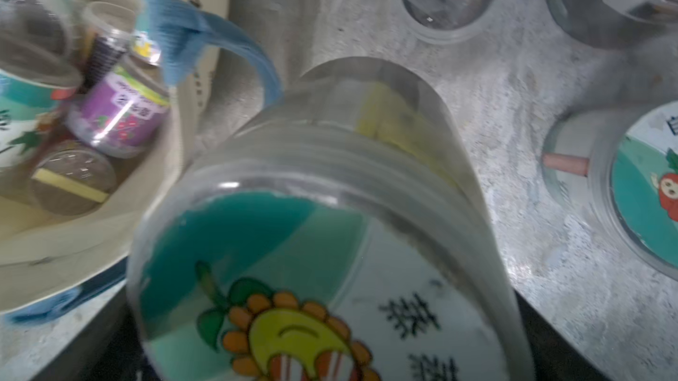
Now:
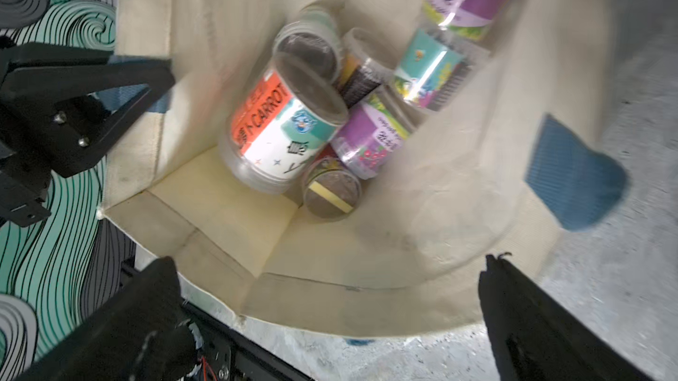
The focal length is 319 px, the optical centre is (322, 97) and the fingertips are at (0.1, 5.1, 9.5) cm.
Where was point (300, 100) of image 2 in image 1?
out of view
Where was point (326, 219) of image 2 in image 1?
[73, 215]
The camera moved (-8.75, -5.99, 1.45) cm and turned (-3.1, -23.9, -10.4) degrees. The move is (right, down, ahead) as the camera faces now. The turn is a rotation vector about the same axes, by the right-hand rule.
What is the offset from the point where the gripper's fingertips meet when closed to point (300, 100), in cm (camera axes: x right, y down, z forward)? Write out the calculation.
Same point in image 1: out of view, so can't triangulate
Depth by eye: about 25.7 cm
Right of the camera = (x - centre x) * depth / focal length = (300 - 322) * 25.7 / 319 = -1.8 cm
Down from the camera = (y - centre y) * depth / focal length = (100 - 97) * 25.7 / 319 = 0.2 cm
From the fingertips = (right, down, depth) - fingertips = (-1.8, 0.2, 25.7) - (0.1, 5.1, 9.5) = (-1.9, -4.9, 16.2) cm
Between the fingers? no
